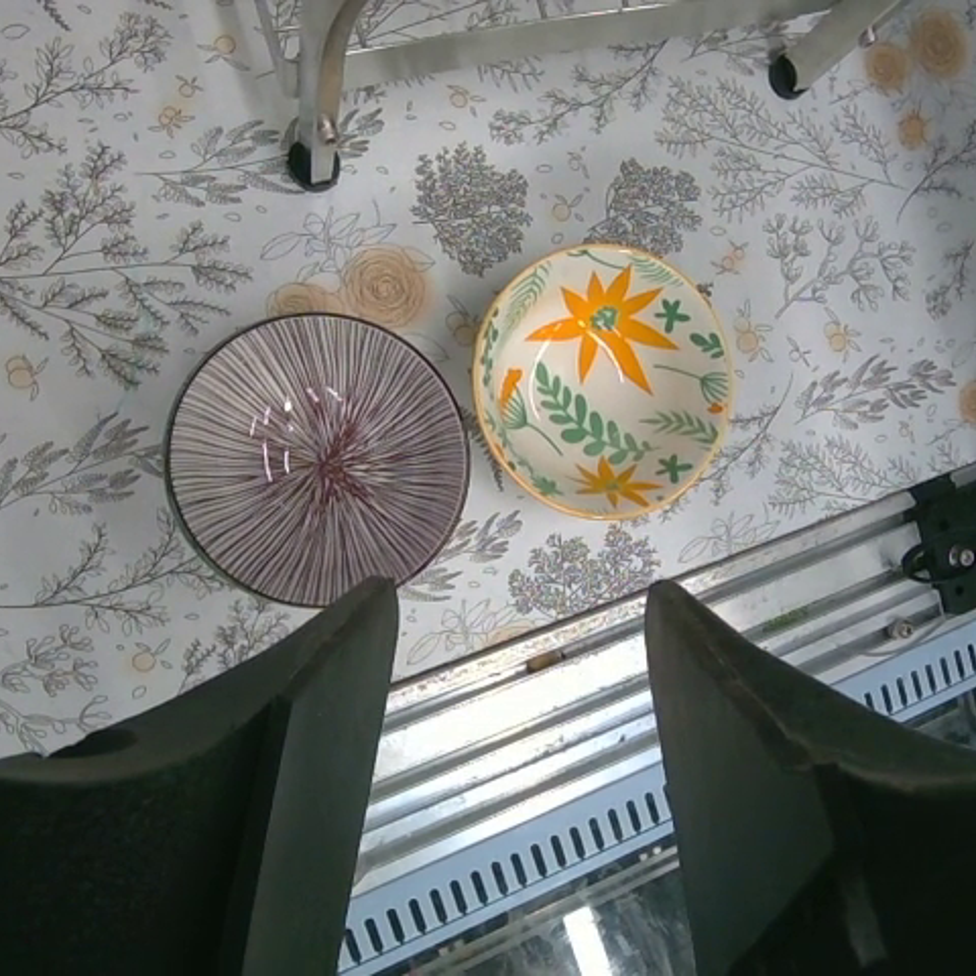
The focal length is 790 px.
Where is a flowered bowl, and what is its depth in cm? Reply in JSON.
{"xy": [602, 405], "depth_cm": 39.7}
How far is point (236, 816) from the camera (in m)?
0.072
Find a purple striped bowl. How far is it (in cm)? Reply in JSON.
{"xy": [314, 489], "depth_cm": 34.5}
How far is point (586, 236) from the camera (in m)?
0.403
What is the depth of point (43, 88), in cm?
33.4
